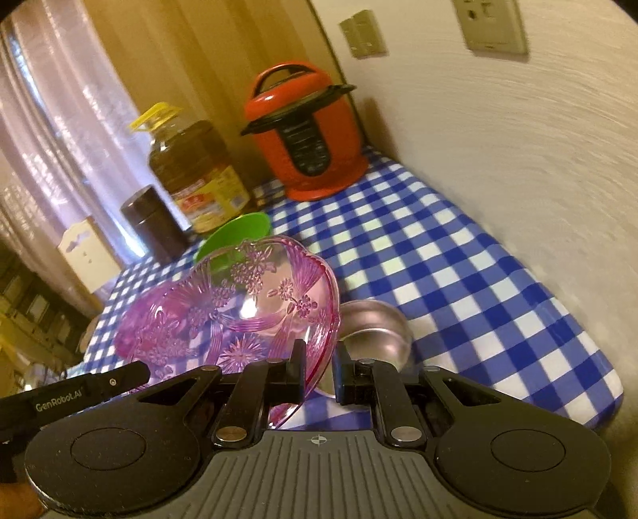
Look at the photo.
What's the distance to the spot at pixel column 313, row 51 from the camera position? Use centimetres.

59.0 cm

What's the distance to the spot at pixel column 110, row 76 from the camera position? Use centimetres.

102.7 cm

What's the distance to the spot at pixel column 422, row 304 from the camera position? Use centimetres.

34.2 cm

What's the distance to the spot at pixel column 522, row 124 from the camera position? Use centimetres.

20.9 cm

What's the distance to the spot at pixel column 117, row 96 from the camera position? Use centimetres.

111.6 cm

